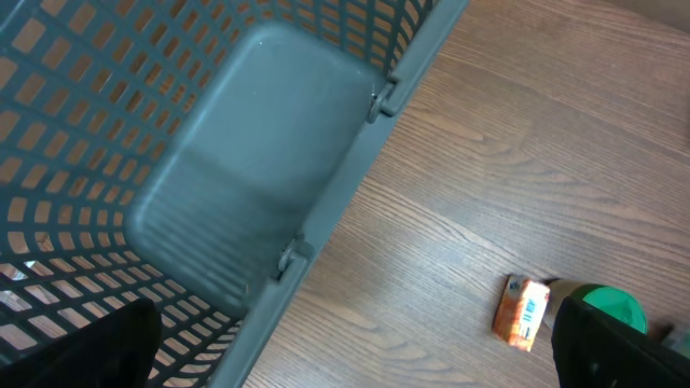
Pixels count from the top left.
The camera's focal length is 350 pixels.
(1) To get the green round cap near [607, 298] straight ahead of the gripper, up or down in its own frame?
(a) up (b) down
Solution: b
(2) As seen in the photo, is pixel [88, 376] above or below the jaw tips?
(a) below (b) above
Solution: a
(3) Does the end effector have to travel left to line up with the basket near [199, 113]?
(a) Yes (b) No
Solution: a
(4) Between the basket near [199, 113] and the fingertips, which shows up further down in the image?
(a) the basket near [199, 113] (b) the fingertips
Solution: b
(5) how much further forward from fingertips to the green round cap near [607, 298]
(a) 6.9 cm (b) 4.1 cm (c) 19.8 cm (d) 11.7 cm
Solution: c
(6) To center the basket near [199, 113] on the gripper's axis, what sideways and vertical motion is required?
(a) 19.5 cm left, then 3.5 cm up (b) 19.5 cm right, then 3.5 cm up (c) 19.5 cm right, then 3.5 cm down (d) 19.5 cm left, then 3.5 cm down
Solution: d
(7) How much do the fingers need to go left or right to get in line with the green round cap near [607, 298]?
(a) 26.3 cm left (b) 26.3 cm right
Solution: b
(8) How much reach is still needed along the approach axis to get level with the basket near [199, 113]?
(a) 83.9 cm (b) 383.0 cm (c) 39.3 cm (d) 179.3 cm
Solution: c
